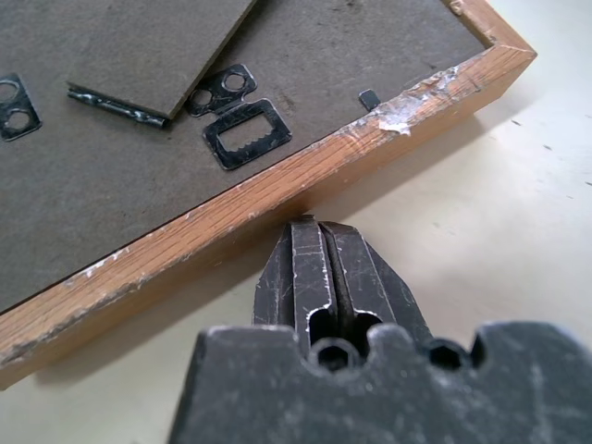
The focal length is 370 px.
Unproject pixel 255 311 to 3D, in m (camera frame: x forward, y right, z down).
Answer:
(0.067, -0.007, 0.016)

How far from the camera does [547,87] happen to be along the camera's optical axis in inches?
5.16

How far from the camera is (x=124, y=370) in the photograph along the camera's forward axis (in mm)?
106

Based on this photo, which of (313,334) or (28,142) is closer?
(313,334)

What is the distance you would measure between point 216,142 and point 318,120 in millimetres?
29

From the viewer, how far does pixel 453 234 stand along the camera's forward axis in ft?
0.376

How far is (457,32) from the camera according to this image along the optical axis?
0.366 feet

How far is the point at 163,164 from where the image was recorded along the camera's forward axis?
9.9 cm

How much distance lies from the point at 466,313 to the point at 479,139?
61 mm

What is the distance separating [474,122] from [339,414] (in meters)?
0.119

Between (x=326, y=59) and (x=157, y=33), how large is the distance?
51 millimetres

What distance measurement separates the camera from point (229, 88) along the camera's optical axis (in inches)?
4.21

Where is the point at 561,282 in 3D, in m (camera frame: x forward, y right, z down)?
(0.108, 0.081, 0.018)

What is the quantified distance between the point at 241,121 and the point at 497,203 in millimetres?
85

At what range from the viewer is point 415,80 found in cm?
10.6

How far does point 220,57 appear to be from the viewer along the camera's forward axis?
4.35 inches

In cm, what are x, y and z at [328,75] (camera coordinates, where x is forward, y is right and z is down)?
(10.8, 1.1, -4.3)

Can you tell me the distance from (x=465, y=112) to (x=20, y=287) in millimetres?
130

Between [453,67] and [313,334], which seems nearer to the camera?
[313,334]

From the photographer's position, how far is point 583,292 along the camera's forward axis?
0.352 feet

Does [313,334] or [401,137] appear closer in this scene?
[313,334]
